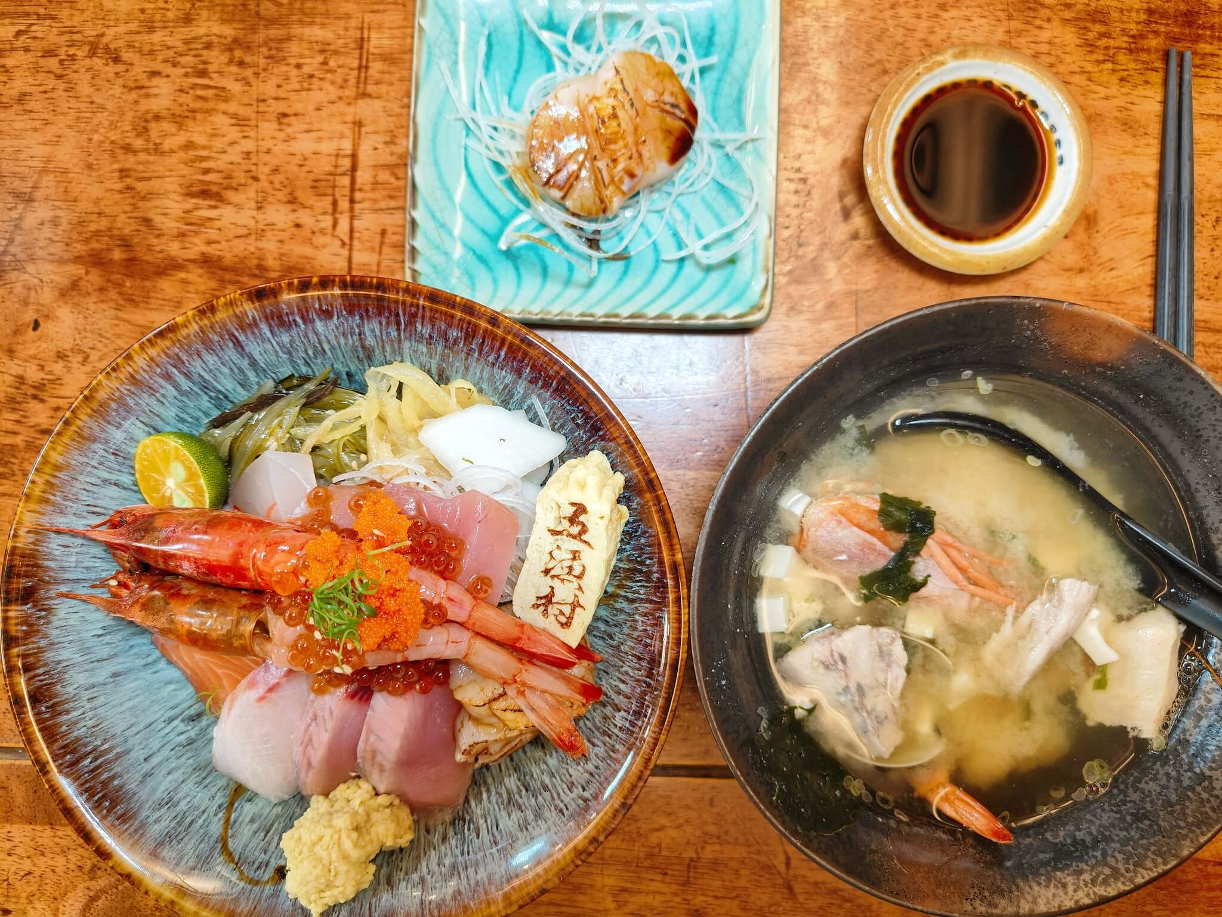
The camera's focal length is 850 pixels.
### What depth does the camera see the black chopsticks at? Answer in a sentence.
Relative to the camera, the black chopsticks sits at a depth of 30.0 cm.

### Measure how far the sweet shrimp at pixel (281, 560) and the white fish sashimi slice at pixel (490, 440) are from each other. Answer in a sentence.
distance from the sweet shrimp at pixel (281, 560) to the white fish sashimi slice at pixel (490, 440) is roughly 6.8 cm

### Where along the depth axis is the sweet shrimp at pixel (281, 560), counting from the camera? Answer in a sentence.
Seen from the camera, the sweet shrimp at pixel (281, 560) lies at a depth of 23.9 cm.

